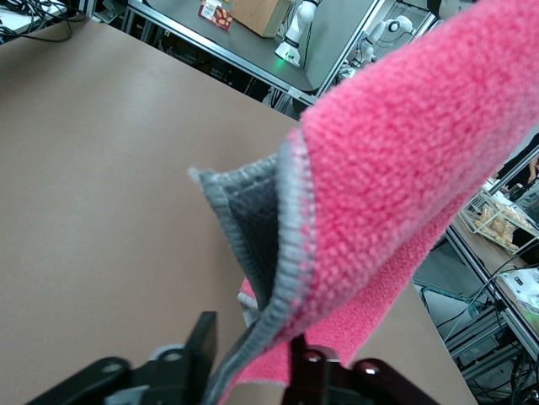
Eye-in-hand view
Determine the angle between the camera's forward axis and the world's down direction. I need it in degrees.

~59°

